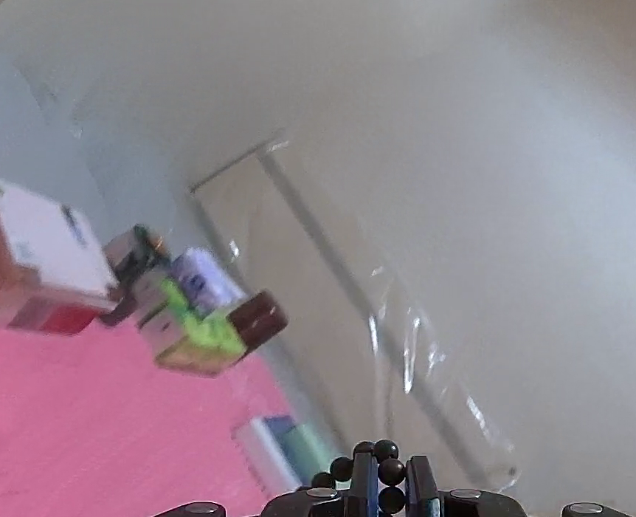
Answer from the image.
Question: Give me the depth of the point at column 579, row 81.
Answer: 215 cm

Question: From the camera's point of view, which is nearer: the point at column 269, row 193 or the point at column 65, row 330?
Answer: the point at column 65, row 330

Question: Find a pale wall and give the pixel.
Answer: column 612, row 121

